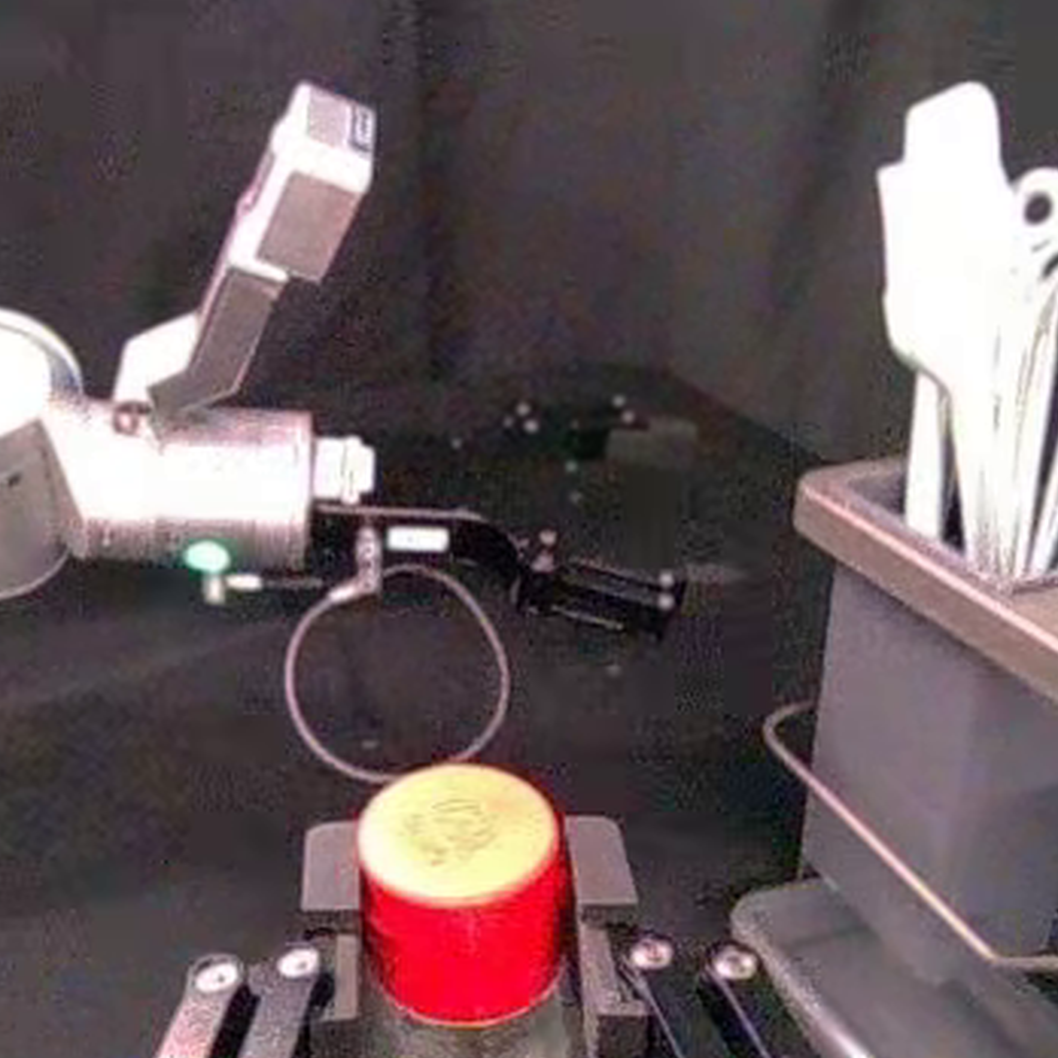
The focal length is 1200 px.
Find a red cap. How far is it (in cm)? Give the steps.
Pixel: (460, 855)
Opposite edges: (451, 764), (476, 1024)
Apparent size = sqrt((476 - 451)^2 + (1024 - 764)^2) = 261 px
Actual size: about 3.0 cm
Depth = focal length * actual size / apparent size = 1200 * 3.0 / 261 = 13.8 cm
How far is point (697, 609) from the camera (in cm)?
56.2
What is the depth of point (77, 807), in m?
0.447
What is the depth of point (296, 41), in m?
0.747
